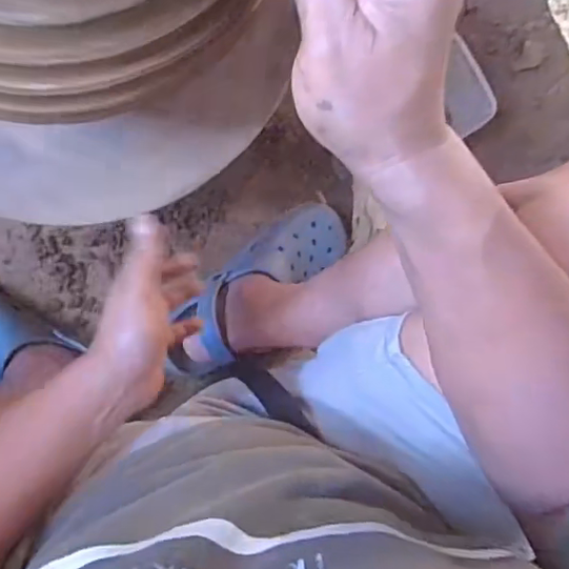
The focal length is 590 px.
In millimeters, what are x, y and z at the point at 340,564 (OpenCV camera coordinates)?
(21, 120, 283)

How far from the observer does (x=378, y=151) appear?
281 millimetres

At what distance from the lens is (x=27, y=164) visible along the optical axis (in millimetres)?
464

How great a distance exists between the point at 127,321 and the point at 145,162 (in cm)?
14.1

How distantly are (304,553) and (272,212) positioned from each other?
53.2 cm

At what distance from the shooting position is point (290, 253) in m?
0.720

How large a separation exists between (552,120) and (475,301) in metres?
0.689

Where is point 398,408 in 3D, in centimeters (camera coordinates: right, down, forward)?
(7.3, 8.2, 44.6)

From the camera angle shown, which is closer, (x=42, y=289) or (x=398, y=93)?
(x=398, y=93)

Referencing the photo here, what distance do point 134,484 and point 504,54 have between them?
761 mm

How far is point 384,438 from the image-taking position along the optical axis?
449mm

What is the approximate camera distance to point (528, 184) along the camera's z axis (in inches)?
17.72

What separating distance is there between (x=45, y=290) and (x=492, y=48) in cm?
68.1

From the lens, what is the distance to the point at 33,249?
27.04 inches

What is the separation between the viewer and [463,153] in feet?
0.988

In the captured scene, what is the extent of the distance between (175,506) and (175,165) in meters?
0.266

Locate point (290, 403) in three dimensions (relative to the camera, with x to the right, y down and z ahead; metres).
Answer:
(0.000, 0.091, 0.492)

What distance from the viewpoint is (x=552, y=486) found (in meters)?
0.350

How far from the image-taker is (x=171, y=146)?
0.469 m
